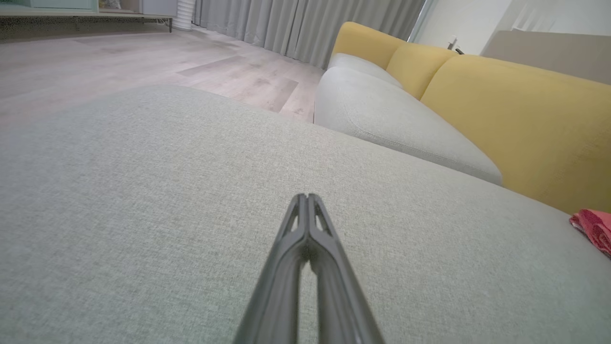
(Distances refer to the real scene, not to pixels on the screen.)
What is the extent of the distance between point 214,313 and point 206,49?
8.460 ft

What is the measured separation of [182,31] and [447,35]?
8.955ft

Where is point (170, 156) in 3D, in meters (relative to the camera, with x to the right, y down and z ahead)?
(-0.130, -0.024, 0.223)

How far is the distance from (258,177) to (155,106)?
0.192 m

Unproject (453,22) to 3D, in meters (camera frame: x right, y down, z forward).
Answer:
(1.306, -1.410, 1.988)

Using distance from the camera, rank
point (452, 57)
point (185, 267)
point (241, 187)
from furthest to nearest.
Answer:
point (452, 57) > point (241, 187) > point (185, 267)

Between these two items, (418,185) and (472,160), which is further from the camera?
(472,160)

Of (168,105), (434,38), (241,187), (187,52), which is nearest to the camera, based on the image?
(241,187)

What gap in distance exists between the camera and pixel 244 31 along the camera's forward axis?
10.289ft

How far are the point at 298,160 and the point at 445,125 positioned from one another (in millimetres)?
827

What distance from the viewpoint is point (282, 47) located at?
3.213 metres

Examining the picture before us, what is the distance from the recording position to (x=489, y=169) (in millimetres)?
691

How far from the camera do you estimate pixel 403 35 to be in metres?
3.011

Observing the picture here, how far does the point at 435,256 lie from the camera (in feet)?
0.722

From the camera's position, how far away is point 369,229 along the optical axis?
22.3cm

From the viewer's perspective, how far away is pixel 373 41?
7.874ft

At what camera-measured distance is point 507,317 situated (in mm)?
190

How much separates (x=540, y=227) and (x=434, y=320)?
32.4 centimetres

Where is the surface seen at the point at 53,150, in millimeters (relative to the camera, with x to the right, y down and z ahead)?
(-213, -27, 187)

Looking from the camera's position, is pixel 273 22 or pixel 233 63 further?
pixel 273 22

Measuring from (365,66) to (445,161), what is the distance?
1562mm

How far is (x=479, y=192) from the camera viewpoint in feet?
1.269
